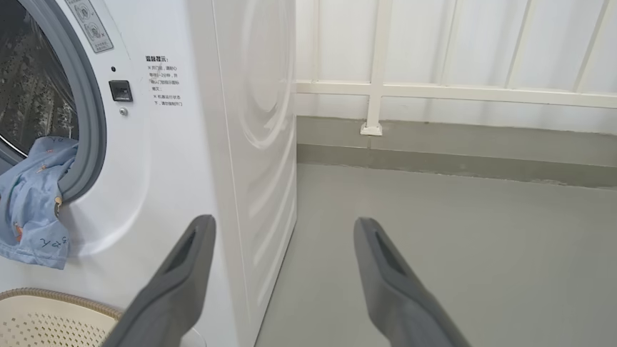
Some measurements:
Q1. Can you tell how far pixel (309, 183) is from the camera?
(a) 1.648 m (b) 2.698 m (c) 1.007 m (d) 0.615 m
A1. c

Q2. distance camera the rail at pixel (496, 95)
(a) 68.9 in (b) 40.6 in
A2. b

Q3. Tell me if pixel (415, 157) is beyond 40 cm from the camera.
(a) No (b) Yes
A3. b

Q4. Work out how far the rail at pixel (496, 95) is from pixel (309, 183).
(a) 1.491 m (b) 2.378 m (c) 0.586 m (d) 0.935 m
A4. c

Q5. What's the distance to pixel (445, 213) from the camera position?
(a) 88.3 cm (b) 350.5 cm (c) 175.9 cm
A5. a

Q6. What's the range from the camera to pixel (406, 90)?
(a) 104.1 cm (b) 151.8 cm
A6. a

